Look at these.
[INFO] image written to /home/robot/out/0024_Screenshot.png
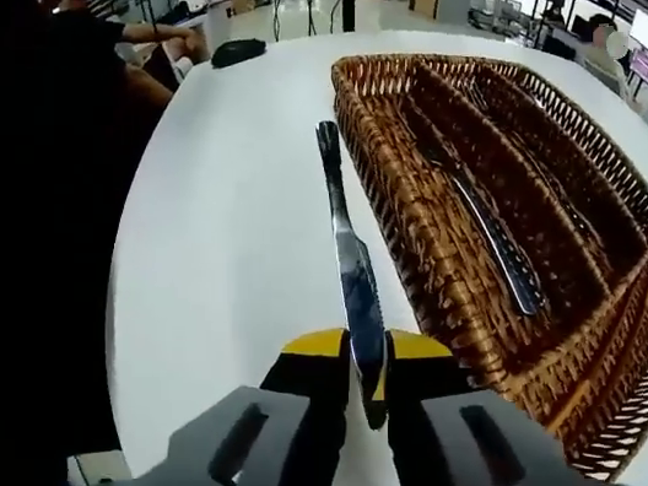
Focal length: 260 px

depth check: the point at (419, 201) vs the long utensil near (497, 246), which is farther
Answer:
The long utensil near (497, 246)
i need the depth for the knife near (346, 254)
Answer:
Approximately 5.4 inches
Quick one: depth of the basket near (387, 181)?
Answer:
Approximately 4.7 inches
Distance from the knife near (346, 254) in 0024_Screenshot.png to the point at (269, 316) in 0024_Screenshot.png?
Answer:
Approximately 2.2 inches
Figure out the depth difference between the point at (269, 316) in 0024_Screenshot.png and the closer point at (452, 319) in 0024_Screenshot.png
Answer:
Approximately 2.2 inches
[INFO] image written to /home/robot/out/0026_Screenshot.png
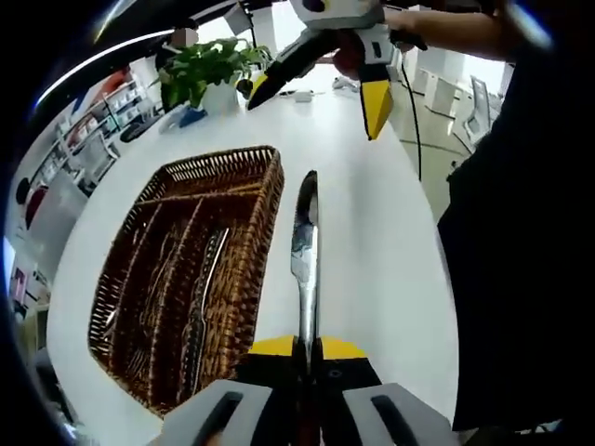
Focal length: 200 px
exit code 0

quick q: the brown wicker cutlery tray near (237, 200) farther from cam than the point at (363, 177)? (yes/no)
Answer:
No
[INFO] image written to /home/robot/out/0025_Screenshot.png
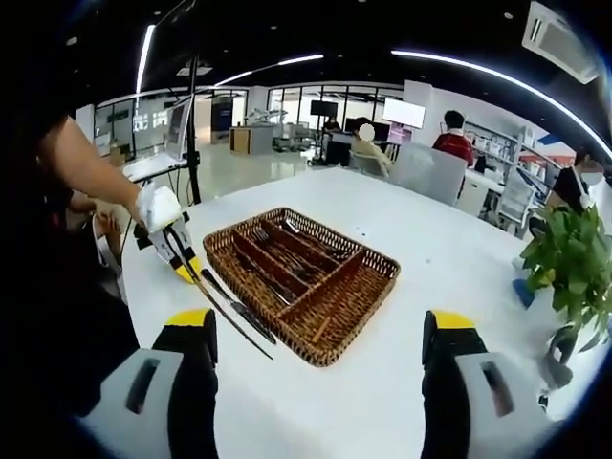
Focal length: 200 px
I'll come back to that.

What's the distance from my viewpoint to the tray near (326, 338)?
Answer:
Approximately 10.9 inches
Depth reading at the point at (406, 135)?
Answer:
Approximately 112.3 inches
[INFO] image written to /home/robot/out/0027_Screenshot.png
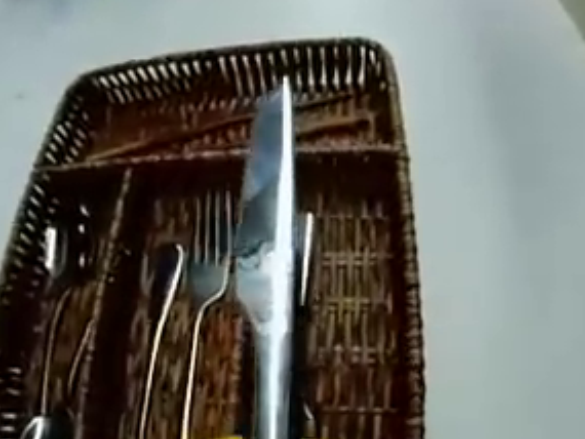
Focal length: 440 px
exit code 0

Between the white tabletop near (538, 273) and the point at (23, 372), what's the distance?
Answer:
Approximately 13.6 inches
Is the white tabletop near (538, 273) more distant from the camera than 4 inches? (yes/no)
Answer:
Yes
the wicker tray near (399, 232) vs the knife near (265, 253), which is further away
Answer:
The wicker tray
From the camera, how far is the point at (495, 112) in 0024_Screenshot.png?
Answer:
Approximately 7.8 inches
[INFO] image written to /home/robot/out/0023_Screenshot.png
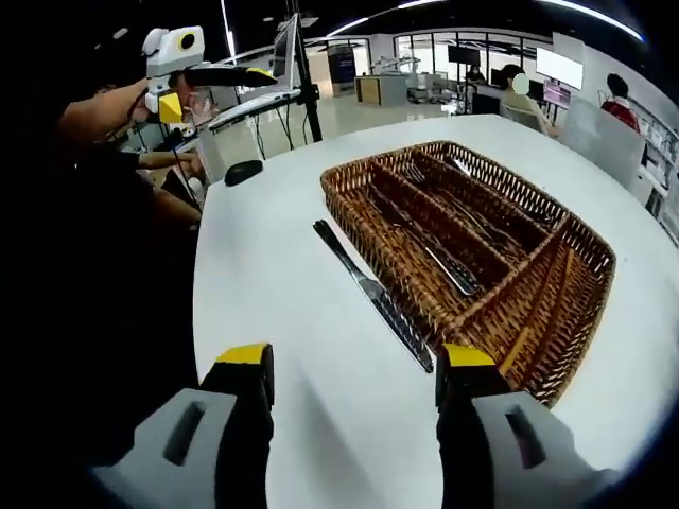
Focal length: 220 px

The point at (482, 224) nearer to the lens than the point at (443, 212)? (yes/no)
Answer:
No
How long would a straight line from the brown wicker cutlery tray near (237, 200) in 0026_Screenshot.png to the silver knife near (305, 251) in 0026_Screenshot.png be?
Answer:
Approximately 5.1 inches
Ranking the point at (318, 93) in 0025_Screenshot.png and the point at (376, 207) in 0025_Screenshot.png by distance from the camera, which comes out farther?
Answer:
The point at (318, 93) in 0025_Screenshot.png
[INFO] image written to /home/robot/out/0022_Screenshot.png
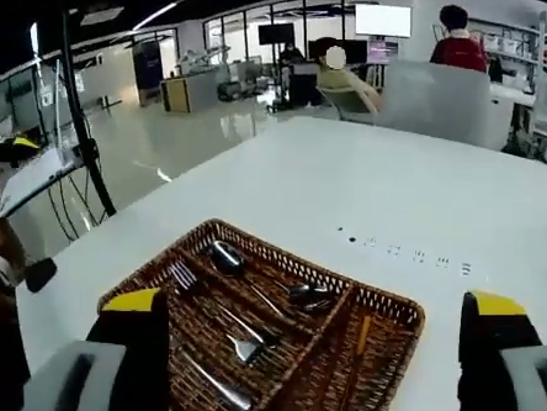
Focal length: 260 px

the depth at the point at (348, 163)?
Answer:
Approximately 25.9 inches
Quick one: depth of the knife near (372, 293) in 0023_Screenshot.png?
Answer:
Approximately 8.5 inches
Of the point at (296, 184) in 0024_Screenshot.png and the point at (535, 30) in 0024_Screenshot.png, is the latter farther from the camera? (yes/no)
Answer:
Yes
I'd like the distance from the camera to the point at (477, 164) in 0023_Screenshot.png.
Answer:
Approximately 12.4 inches
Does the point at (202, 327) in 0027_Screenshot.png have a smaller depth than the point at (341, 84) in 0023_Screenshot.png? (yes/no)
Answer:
Yes
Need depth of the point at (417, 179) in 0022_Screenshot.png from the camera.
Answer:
Approximately 21.9 inches
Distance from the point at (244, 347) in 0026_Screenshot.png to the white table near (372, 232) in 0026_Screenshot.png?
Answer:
Approximately 7.3 inches
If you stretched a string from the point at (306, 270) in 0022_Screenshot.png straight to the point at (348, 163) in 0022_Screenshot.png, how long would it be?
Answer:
Approximately 16.0 inches
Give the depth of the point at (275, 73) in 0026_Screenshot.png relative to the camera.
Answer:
Approximately 6.3 inches
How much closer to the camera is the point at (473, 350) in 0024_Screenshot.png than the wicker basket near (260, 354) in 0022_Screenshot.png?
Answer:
7.9 inches
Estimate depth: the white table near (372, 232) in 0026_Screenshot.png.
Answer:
Approximately 8.9 inches
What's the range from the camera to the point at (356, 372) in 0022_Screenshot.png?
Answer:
Approximately 9.3 inches
